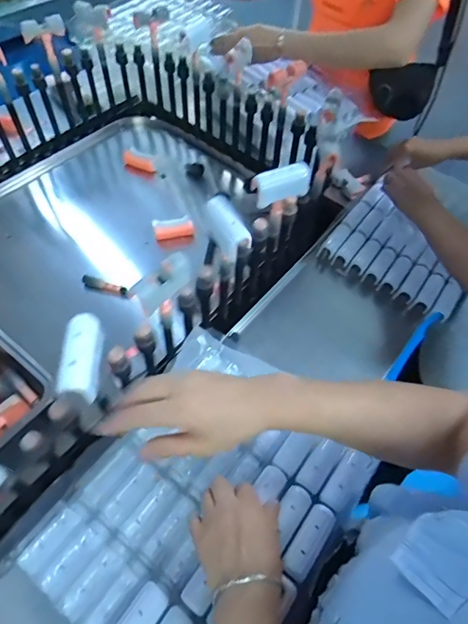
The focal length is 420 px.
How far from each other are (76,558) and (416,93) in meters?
1.115

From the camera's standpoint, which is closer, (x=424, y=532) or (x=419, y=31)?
(x=424, y=532)

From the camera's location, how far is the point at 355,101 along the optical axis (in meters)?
0.969

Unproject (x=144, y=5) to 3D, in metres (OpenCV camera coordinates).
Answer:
(-0.238, -0.816, 1.089)

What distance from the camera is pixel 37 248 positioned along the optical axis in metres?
1.033

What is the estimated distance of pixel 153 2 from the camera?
1077 mm

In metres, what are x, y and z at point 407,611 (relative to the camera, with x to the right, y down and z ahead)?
(0.101, 0.174, 0.246)

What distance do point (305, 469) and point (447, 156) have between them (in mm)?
689

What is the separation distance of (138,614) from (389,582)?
0.826 ft

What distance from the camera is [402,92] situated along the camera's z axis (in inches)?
35.76

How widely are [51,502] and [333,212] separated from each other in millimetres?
721

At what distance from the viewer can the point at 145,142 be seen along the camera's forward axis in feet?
3.464

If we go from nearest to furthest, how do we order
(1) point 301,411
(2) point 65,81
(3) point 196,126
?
1. (1) point 301,411
2. (2) point 65,81
3. (3) point 196,126

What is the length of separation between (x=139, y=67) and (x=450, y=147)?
0.687 metres

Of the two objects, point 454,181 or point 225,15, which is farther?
point 225,15

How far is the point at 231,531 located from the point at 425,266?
0.564 m

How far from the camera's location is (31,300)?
3.405 feet

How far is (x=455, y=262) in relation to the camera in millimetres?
628

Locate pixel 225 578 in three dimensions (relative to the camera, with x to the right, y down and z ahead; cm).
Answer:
(-0.7, 22.8, 36.7)

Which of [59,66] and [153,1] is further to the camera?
[153,1]

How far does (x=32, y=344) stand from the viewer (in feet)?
3.420

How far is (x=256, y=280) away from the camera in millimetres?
694

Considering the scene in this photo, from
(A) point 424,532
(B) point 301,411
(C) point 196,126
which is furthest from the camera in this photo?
(C) point 196,126
